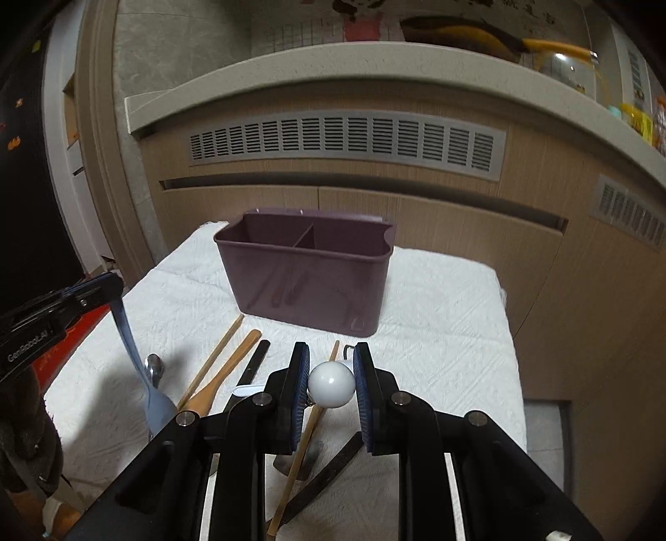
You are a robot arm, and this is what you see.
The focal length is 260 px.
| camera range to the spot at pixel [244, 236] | 31.2 centimeters |
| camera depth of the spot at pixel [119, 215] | 47.3 centimeters |
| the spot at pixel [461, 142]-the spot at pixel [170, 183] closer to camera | the spot at pixel [461, 142] |
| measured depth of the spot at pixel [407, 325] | 29.5 centimeters |
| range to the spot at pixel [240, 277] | 27.8 centimeters |
